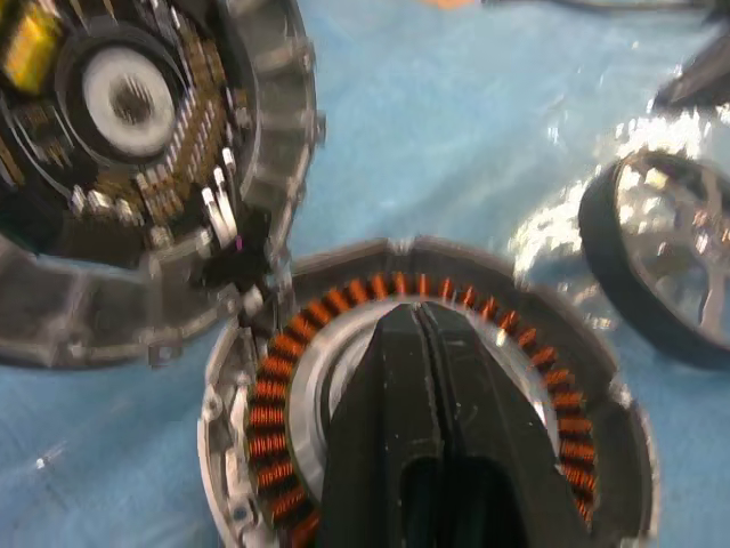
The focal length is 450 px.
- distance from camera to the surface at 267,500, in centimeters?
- Around 8.5 centimeters.
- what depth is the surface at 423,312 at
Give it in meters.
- Around 0.094 meters.
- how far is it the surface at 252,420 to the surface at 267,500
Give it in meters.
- Around 0.016 meters.
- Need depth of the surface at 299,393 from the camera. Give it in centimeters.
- Around 9.8 centimeters.
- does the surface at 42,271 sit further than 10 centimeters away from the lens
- Nope.
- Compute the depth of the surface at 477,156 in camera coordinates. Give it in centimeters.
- Around 21.6 centimeters.
